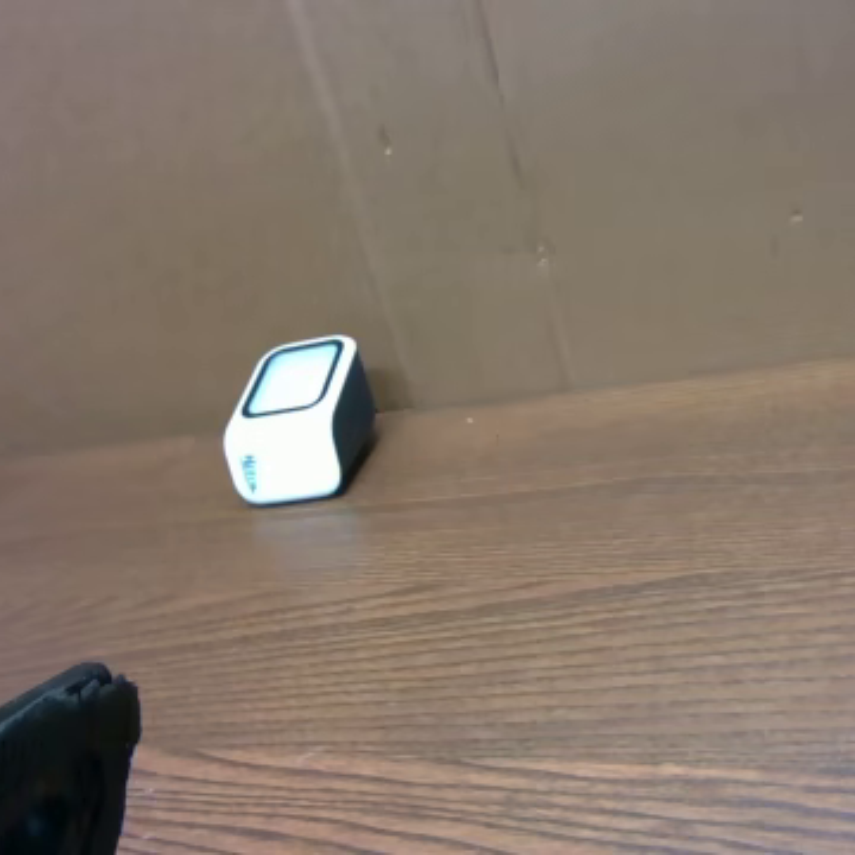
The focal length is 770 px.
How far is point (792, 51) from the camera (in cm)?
50.7
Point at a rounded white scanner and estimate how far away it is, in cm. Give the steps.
Location: (302, 419)
Edges: (223, 437), (375, 407)
Span in pixels = √((375 − 223)² + (437 − 407)²) = 155 px
True span ≈ 12.3 cm
Depth = focal length × true span / span in pixels = 770 × 12.3 / 155 = 61.1 cm
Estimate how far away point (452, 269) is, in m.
0.640
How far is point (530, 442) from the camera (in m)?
0.588
